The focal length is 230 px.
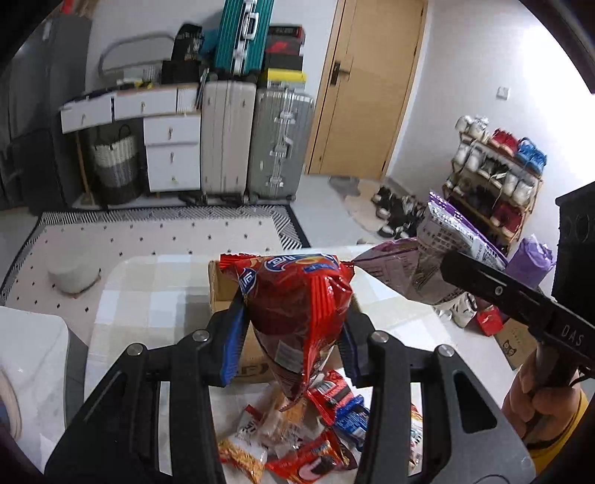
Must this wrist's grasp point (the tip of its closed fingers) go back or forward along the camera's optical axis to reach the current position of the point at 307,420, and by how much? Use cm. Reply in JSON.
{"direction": "forward", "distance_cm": 13.1}

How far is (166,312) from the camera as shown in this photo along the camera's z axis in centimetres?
38.2

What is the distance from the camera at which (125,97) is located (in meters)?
0.890

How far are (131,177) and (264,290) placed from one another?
1.654 m

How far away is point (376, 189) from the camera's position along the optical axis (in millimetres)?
2278

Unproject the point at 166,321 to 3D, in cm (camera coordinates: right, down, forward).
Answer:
(-23.6, 16.5, 36.7)

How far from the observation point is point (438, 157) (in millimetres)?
1807

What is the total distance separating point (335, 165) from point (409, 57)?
1.547 metres

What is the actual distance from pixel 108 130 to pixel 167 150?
0.582 meters

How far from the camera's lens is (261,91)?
1201 mm

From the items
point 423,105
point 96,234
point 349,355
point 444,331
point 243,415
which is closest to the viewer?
point 349,355

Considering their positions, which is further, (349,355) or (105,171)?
(105,171)

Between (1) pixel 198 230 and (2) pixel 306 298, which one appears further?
(1) pixel 198 230

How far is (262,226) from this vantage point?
139.4 centimetres

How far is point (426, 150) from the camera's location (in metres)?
1.955

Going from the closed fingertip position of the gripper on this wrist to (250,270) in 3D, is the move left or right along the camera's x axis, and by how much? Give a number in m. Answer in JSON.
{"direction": "left", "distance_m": 0.019}

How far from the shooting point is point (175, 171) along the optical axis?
4.332 ft

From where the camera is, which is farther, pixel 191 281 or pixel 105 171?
pixel 105 171

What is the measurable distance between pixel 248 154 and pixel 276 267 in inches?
55.98

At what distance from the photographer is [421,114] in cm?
192.8

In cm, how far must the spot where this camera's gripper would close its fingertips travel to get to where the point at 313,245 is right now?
123.7

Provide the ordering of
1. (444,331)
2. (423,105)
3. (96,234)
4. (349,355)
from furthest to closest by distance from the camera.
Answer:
(423,105) → (96,234) → (444,331) → (349,355)

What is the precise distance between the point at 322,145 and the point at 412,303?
1.933m

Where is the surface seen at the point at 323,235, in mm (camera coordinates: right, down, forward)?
(210, 10, 1461)

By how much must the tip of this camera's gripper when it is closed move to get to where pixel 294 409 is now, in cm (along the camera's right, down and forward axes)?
(0.6, 21.0, 12.1)

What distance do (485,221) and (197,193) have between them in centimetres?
204.6

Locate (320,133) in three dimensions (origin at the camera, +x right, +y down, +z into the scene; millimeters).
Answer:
(282, -957, 2036)
